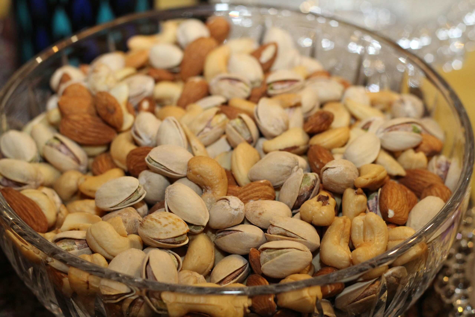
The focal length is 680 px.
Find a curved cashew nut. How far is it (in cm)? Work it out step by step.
Location: (110, 240)
Opposite edges: (86, 235), (141, 247)
Size in the image = √((141 - 86)² + (247 - 235)²) = 56 px
True size ≈ 2.1 cm
Depth = focal length × true size / size in the image = 680 × 2.1 / 56 = 25.5 cm
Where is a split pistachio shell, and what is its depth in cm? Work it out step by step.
Location: (283, 258)
Opposite edges: (260, 260), (311, 255)
Size in the image = √((311 - 260)² + (260 - 255)²) = 51 px
True size ≈ 1.8 cm
Depth = focal length × true size / size in the image = 680 × 1.8 / 51 = 24.0 cm
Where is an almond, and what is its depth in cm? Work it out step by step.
Location: (86, 129)
Opposite edges: (60, 123), (115, 136)
Size in the image = √((115 - 60)² + (136 - 123)²) = 57 px
True size ≈ 2.5 cm
Depth = focal length × true size / size in the image = 680 × 2.5 / 57 = 29.8 cm
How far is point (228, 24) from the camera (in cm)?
38.3
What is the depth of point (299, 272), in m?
0.24
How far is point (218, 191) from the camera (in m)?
0.27
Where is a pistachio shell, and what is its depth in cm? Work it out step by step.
Location: (119, 193)
Opposite edges: (95, 200), (141, 187)
Size in the image = √((141 - 95)² + (200 - 187)²) = 48 px
True size ≈ 1.9 cm
Depth = focal length × true size / size in the image = 680 × 1.9 / 48 = 26.9 cm
